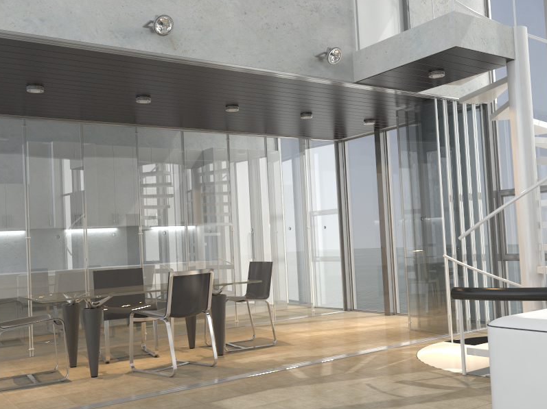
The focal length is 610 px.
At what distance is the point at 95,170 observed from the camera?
7.37 m

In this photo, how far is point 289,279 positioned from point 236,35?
4.40m

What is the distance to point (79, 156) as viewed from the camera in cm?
729

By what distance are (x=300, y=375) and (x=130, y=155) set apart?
12.5ft

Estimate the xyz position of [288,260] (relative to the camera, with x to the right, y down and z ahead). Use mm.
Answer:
(221, 824, 8889)

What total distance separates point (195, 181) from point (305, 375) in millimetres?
3720

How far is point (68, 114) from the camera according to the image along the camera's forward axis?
272 inches

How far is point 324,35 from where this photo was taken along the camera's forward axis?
5.95 m

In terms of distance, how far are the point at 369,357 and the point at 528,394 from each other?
119 inches

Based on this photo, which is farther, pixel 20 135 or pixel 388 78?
pixel 20 135

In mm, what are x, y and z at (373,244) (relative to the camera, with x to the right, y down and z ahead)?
(1505, 609, 9123)

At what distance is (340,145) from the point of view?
9.61 meters

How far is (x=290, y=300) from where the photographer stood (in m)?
8.86

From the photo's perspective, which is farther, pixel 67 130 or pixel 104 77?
pixel 67 130

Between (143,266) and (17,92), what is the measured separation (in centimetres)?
265

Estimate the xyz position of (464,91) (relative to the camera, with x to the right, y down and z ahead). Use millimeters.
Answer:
(2241, -1325, 7130)

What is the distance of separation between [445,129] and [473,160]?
24.2 inches

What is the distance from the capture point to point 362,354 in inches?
232

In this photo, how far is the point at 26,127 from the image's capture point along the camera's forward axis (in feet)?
22.7

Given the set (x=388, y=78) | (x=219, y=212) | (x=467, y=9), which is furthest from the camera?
(x=219, y=212)

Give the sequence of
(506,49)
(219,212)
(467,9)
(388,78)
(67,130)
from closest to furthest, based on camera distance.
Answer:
(506,49), (388,78), (467,9), (67,130), (219,212)

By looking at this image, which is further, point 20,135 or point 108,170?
point 108,170

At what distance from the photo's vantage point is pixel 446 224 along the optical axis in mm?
6916
